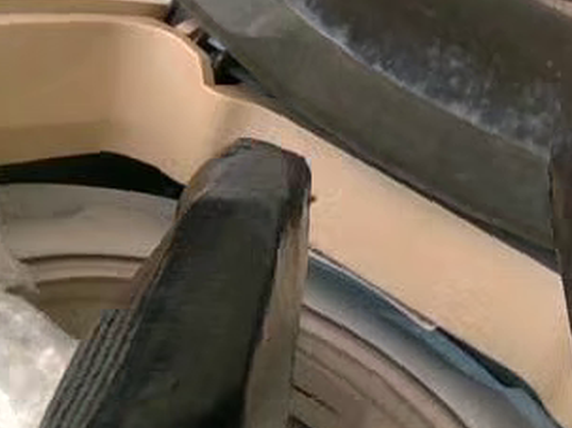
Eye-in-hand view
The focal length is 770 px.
Query: How far is the point at (552,102) from me, looking through this camera (m)? Format: JSON
Result: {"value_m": 0.413}
Query: What distance is the point at (425,115) from the camera at (m)? Format: JSON
Result: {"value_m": 0.430}
Query: Of the point at (420,176) and the point at (144,10), which lies nearer to the camera? Format: JSON
Result: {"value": "point at (420,176)"}
Query: Tell me how far it is between the point at (386,376) and the point at (420,176). Give it in m. Format: JSON
Result: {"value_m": 0.121}
Query: How far back from the lens is the point at (163,151) (m)? Format: JSON
Result: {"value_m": 0.489}
Query: In this picture, how far from the camera is the point at (386,376) (m)? Format: JSON
Result: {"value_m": 0.460}
Query: Please verify whether the lens is less than 0.2 metres from the point at (465,234). Format: JSON
Result: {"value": false}
